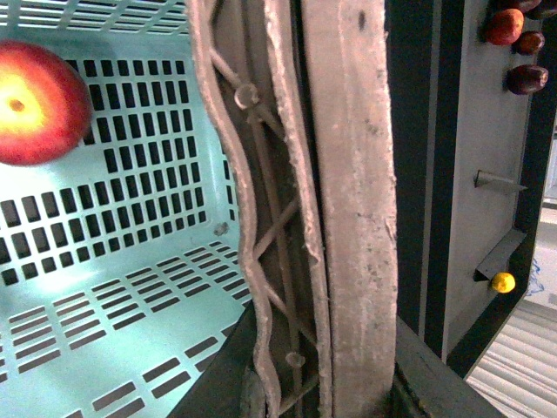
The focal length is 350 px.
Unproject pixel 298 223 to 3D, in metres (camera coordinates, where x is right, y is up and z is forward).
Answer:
(0.004, -0.002, 0.074)

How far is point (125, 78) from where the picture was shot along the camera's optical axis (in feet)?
0.975

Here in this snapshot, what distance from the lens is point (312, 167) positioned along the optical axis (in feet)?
0.235

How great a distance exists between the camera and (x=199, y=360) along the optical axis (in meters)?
0.236

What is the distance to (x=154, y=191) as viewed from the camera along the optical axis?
34.2cm

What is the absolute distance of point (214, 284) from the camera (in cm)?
30.6

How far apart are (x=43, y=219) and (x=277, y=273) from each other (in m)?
0.290

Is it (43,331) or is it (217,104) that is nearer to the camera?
(217,104)

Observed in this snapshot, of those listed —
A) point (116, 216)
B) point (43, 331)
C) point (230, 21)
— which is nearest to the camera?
point (230, 21)

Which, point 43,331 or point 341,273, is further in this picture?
point 43,331

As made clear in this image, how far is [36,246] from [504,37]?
39.56 inches

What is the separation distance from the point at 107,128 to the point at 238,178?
0.273 metres

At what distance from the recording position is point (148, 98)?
0.315 m

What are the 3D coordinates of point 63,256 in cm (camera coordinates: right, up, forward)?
(-19.0, -3.8, 30.6)

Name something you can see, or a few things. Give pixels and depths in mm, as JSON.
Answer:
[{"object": "slotted floor", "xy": [130, 287], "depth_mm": 306}]

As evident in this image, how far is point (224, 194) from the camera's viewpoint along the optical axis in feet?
1.231

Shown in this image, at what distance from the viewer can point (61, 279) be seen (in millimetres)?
301

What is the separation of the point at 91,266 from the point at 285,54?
1.031 ft
